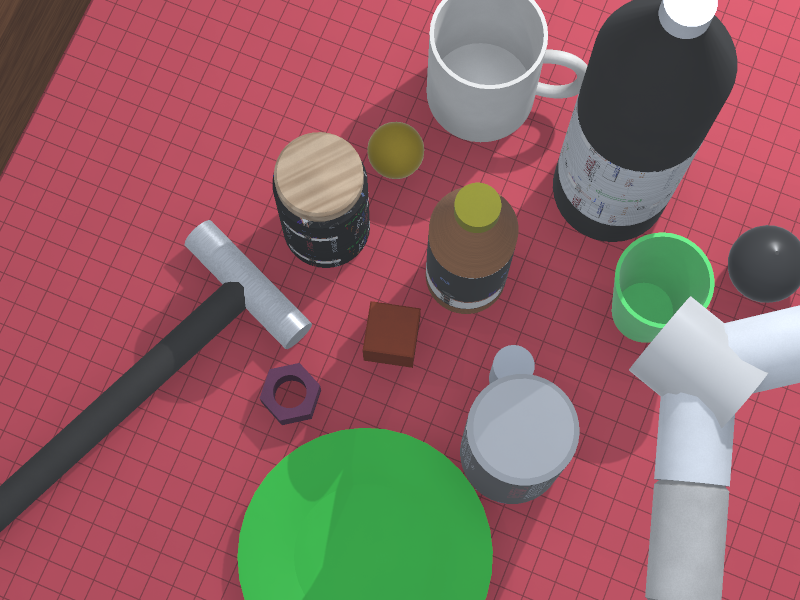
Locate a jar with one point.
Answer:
(322, 199)

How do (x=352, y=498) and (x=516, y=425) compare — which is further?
(x=352, y=498)

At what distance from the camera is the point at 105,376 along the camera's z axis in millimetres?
1068

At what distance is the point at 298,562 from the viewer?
1030 millimetres

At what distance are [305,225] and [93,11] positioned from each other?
11.55 inches

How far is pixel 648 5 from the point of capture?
849 mm

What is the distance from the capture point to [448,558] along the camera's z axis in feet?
3.37

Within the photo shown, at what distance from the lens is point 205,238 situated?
1067mm

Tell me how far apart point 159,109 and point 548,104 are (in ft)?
0.99

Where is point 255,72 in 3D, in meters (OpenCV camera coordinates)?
(-0.113, -0.177, 1.129)

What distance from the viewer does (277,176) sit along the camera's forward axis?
3.205 feet

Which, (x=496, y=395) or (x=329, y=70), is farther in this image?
(x=329, y=70)

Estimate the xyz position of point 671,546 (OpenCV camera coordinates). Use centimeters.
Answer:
(15.9, 14.4, 84.7)

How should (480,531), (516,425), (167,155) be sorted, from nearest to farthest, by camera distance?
(516,425), (480,531), (167,155)

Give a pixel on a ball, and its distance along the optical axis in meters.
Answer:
(765,264), 1.034 meters

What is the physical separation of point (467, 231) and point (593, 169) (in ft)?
0.34

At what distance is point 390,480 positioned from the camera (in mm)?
1042

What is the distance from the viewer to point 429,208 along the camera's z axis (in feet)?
3.61

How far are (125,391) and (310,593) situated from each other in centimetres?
19.5
